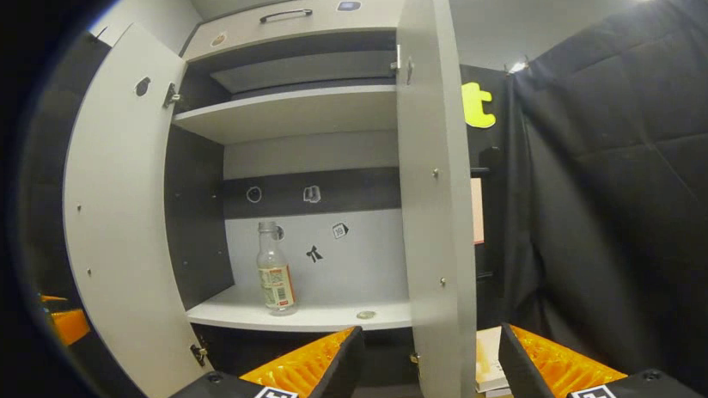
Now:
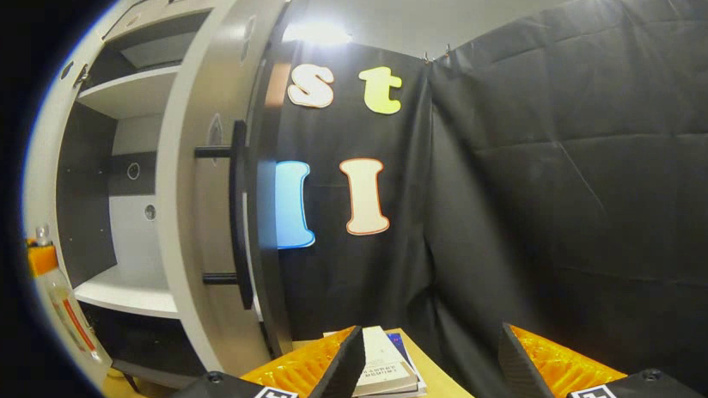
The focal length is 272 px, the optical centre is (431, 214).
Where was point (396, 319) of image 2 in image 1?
[506, 319]
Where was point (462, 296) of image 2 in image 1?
[571, 296]
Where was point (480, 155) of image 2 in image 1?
[579, 160]
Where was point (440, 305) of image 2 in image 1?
[547, 304]
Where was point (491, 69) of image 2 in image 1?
[574, 78]
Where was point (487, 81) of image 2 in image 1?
[575, 90]
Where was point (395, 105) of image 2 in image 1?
[490, 118]
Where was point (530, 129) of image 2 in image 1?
[624, 134]
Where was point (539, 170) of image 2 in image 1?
[637, 172]
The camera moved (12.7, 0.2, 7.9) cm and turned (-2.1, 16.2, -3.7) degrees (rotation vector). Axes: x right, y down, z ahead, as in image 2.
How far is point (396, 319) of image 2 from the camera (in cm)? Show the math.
In image 1: (506, 319)
Lens distortion: too large to triangulate
Depth ≈ 106.2 cm
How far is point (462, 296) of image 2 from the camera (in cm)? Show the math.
In image 1: (571, 296)
Lens distortion: too large to triangulate
Depth ≈ 94.8 cm
